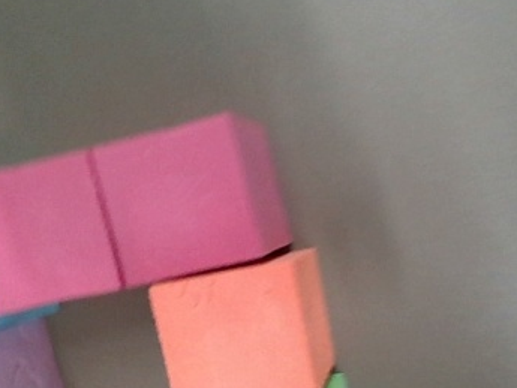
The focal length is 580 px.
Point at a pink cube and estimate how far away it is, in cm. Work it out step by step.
Position in the image: (36, 217)
Opposite edges: (24, 163), (56, 302)
Size in pixels = √((56 - 24)² + (302 - 163)²) = 143 px
True size ≈ 5.8 cm
Distance from the camera = focal length × true size / size in pixels = 580 × 5.8 / 143 = 23.5 cm
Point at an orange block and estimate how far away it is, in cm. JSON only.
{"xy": [243, 330], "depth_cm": 23.5}
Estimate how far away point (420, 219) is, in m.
0.28
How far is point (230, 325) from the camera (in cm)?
23.5
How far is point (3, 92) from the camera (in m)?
0.29
